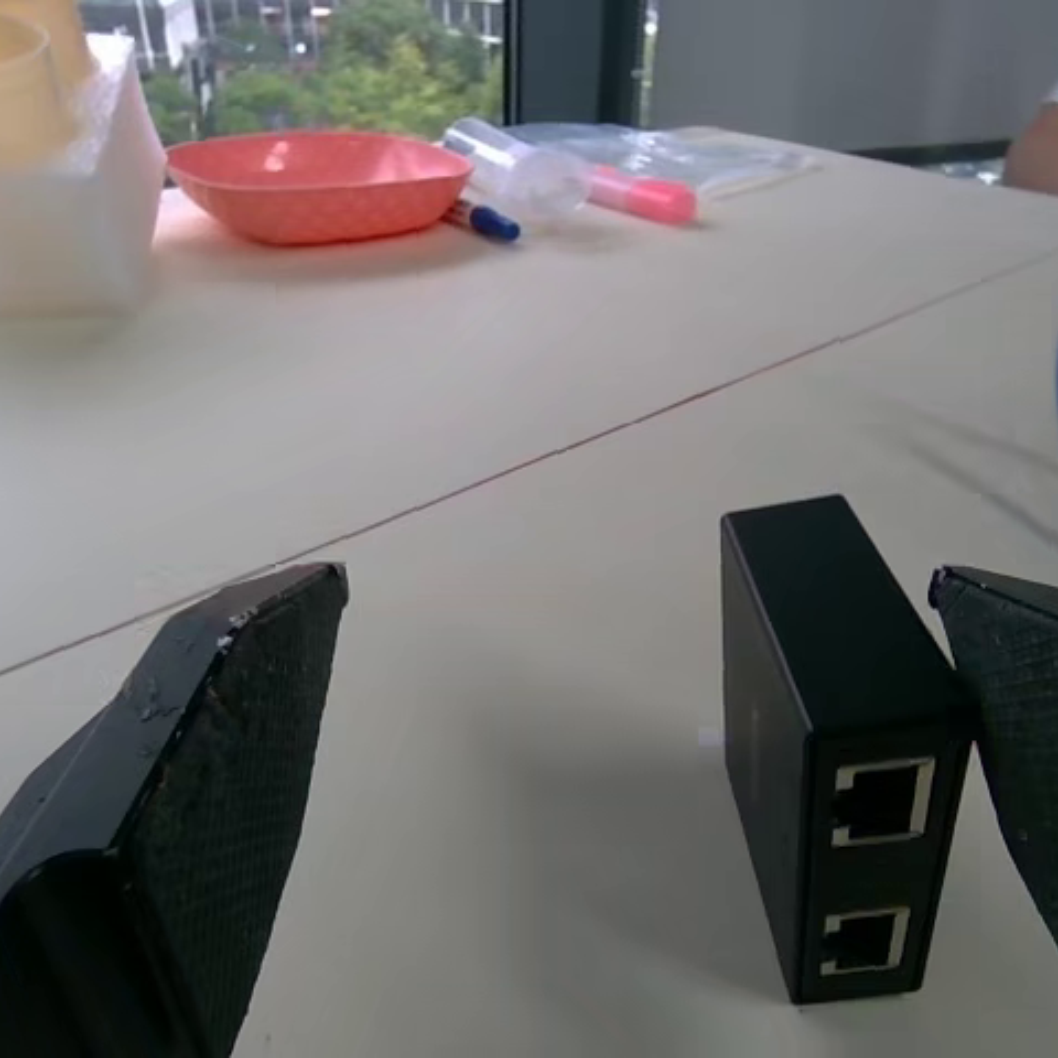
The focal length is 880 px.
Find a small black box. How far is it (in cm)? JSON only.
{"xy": [825, 739], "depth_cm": 9.6}
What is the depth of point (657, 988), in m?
0.127
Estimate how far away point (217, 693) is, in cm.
6.8
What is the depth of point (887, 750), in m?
0.098
